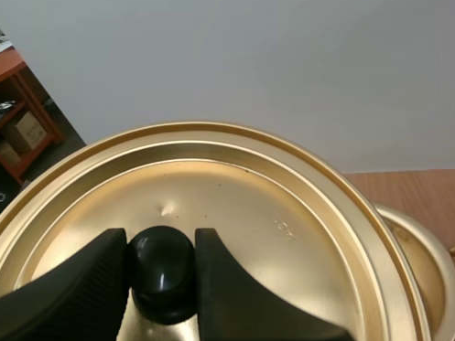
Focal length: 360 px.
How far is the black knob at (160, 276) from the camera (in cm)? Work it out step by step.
Actual size ≈ 3.0 cm
Endpoints: (159, 226), (162, 323)
Size in the image = √((162 − 159)² + (323 − 226)²) = 97 px
Depth = focal length × actual size ÷ size in the image = 360 × 3.0 ÷ 97 = 11.1 cm
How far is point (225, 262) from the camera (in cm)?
8.8
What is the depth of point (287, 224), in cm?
15.0
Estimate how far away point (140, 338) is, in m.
0.13
